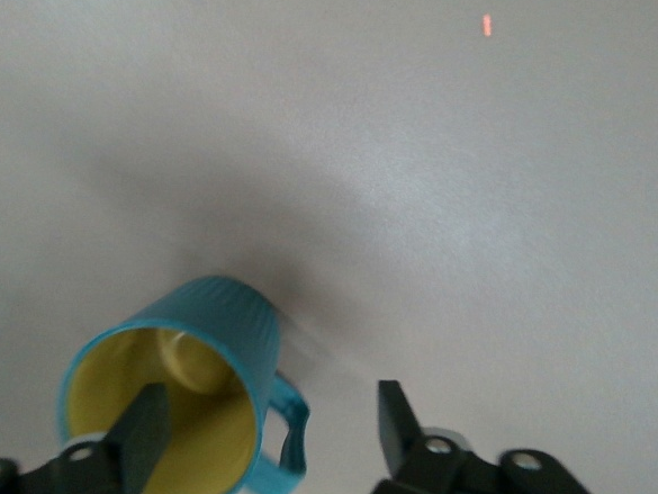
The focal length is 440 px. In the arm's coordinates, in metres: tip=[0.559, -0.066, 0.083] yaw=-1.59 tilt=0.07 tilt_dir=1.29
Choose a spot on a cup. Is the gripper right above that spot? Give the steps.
Cup: at (219, 316)
Going straight down, the gripper lands at: (290, 325)
Gap right in the image ≈ -0.025 m
Gap up in the image ≈ 0.024 m
Image right, in the arm's axes = (cos(yaw), sin(yaw)) = (cos(-1.59), sin(-1.59)) = (-0.019, -1.000)
Image up, in the arm's axes = (-sin(yaw), cos(yaw)) = (1.000, -0.019)
Move = gap right × image right + gap up × image up = -0.025 × (-0.019, -1.000) + 0.024 × (1.000, -0.019) = (0.024, 0.025) m
New position = tip + move = (0.559, -0.066) + (0.024, 0.025) = (0.583, -0.041) m
Distance to move = √(0.024² + 0.025²) = 0.035 m
Lined up (within 0.02 m)? 0.035 ≥ 0.02, so no
